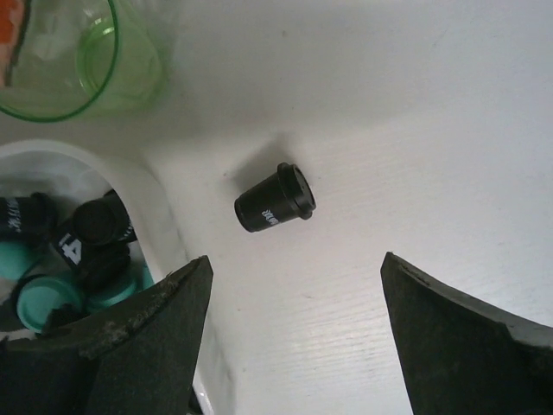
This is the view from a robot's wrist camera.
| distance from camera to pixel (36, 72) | 19.1 centimetres. |
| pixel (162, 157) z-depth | 21.9 centimetres. |
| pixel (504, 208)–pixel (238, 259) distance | 17.5 centimetres. |
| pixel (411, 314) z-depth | 11.3 centimetres. |
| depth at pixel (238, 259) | 23.2 centimetres. |
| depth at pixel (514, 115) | 20.0 centimetres. |
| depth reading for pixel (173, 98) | 21.0 centimetres. |
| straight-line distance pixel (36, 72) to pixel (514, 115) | 28.0 centimetres. |
